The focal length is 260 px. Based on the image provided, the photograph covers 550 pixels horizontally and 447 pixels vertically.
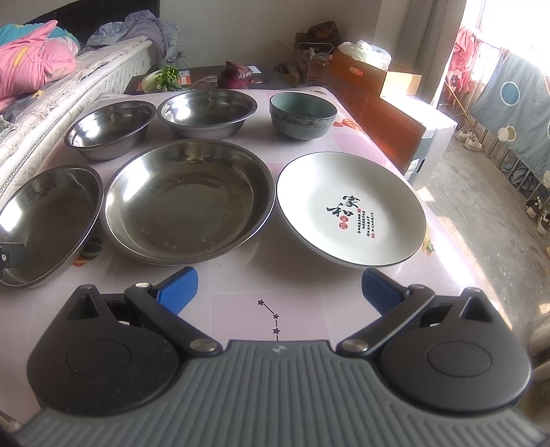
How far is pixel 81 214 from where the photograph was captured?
0.254 m

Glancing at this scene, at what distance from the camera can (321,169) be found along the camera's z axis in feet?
1.122

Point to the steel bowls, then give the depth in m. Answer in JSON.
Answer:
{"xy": [109, 127], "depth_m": 0.373}

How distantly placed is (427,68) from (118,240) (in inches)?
64.89

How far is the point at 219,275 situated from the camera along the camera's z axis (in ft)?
0.774

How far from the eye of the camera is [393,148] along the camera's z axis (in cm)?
97.4

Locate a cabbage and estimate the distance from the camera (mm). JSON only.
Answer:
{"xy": [163, 77], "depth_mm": 598}

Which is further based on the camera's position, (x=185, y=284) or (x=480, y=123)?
(x=480, y=123)

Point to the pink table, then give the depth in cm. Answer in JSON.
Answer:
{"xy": [299, 309], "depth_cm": 22.1}

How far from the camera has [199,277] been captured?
23.1 centimetres

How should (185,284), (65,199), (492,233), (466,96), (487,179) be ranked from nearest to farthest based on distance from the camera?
(185,284), (65,199), (492,233), (487,179), (466,96)

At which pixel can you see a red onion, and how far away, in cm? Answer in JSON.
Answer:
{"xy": [235, 74], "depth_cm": 63.9}

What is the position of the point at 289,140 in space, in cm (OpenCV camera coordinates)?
(1.8, -11.8, 42.4)

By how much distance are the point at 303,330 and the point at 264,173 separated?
0.177 metres

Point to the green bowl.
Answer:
(303, 115)

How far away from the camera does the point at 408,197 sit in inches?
12.16

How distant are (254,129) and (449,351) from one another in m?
0.439

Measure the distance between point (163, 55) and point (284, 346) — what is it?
173.2 centimetres

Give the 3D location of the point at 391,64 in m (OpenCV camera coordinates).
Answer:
(0.576, -0.747, 1.070)

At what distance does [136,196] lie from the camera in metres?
0.283

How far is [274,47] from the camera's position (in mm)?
1708

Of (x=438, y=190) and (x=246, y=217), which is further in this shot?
(x=438, y=190)
